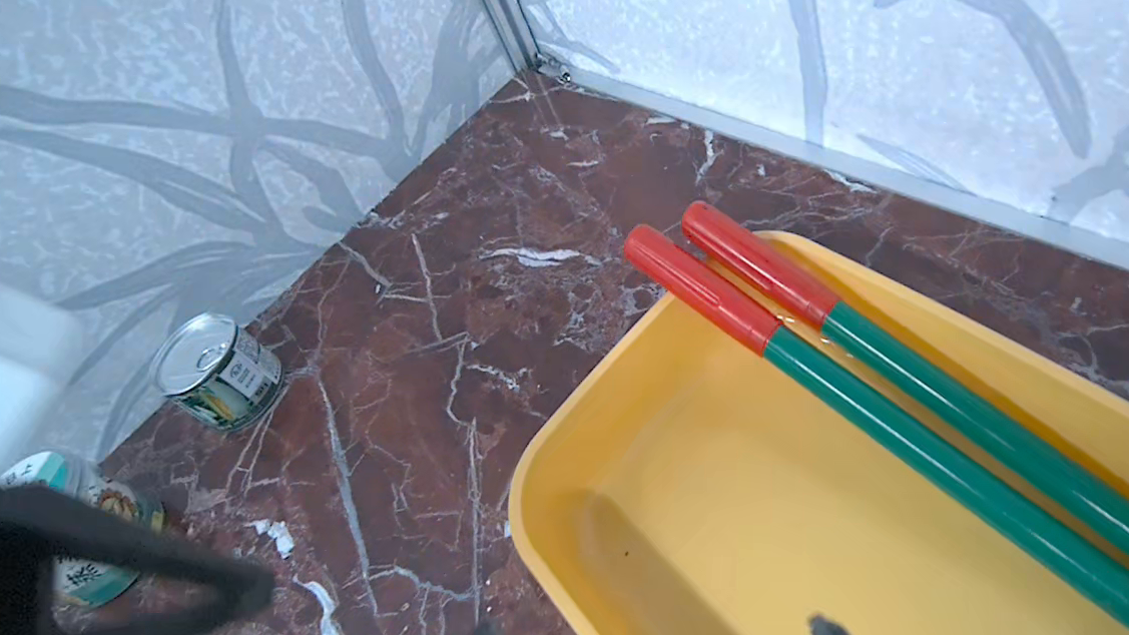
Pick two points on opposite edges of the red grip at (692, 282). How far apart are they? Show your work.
Physical size ~ 10.8 cm
Endpoints: (629, 236), (770, 338)
Apparent size = sqrt((770 - 629)**2 + (338 - 236)**2) = 174 px
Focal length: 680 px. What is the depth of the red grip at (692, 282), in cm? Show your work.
Depth = focal length * physical size / apparent size = 680 * 10.8 / 174 = 42.2 cm
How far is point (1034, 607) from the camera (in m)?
0.346
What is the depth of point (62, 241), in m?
0.564
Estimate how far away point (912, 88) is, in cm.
51.1
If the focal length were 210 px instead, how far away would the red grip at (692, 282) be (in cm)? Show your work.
Depth = focal length * physical size / apparent size = 210 * 10.8 / 174 = 13.0 cm
